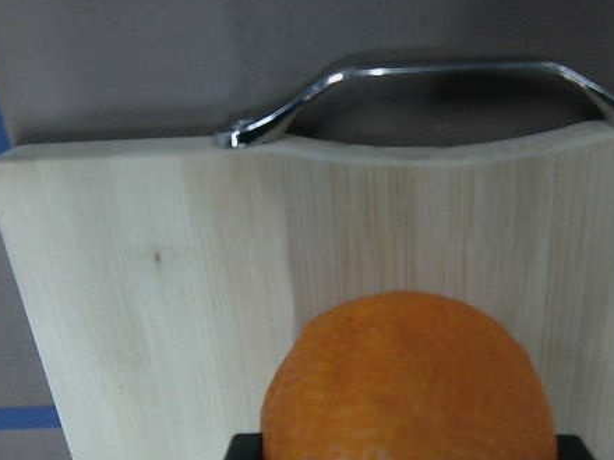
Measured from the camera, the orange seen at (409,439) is 5.0 inches away.
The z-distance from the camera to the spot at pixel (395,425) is 5.0 inches.
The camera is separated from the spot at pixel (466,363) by 5.5 inches.
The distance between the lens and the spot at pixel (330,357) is 5.8 inches.
